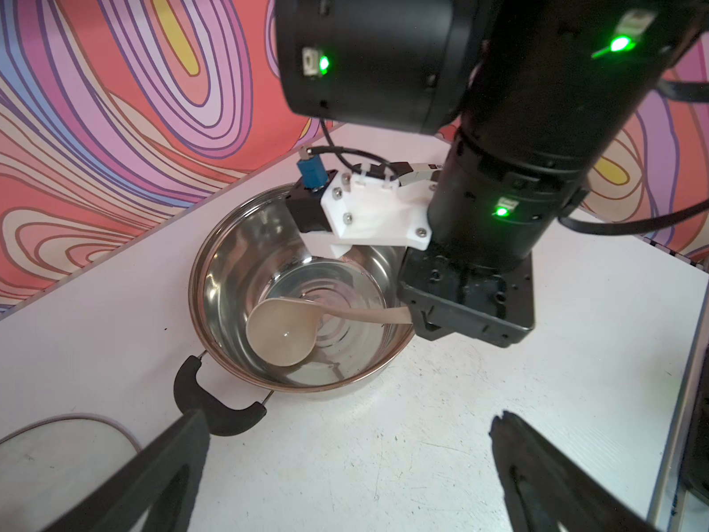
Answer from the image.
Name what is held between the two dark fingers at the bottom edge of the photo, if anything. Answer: Nothing; they are open and empty
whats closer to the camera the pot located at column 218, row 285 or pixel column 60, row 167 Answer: The pot located at column 218, row 285 is in front.
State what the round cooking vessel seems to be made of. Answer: Shiny metal, likely stainless steel
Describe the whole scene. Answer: A shiny pot with a beige ladle inside sits on a white surface, and a black robot arm with green lights reaches over it from above. A round, clear-looking object with a thin rim is partly visible at the lower left. Behind the surface is a backdrop with colourful swirling patterns in red, pink, purple and yellow.
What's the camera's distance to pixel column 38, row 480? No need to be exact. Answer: The camera is 310 mm from pixel column 38, row 480.
